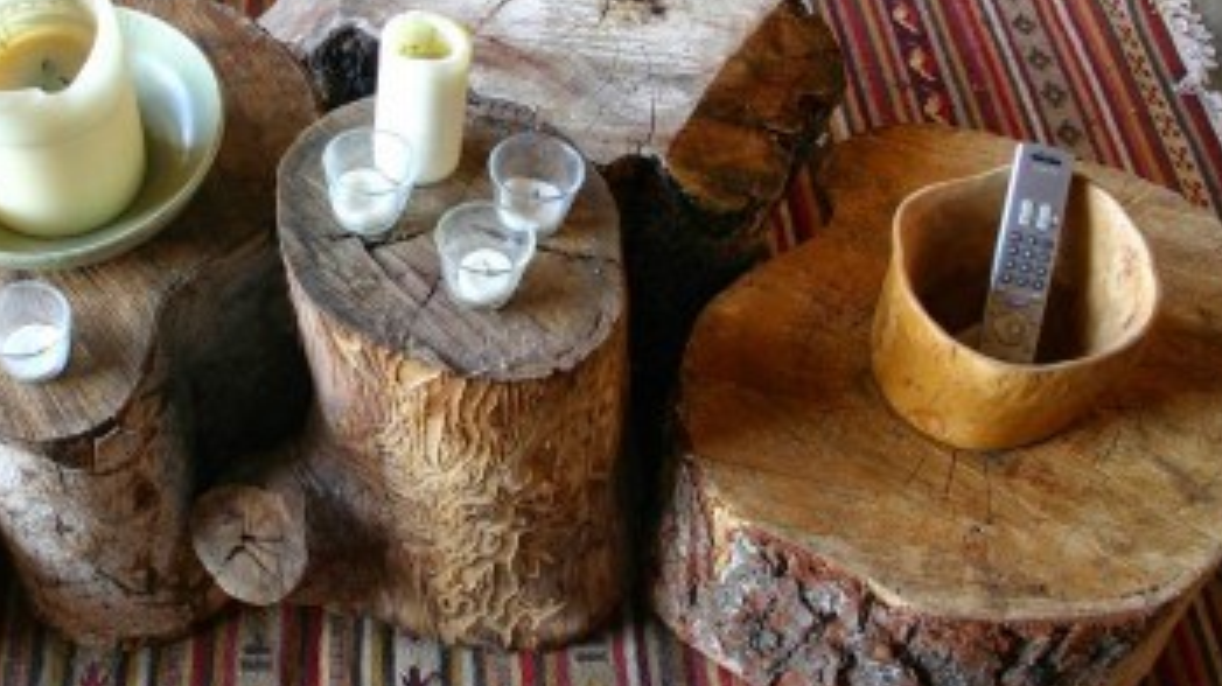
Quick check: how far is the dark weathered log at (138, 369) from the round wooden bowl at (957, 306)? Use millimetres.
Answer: 733 mm
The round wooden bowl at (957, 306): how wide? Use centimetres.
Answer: 22.6 cm
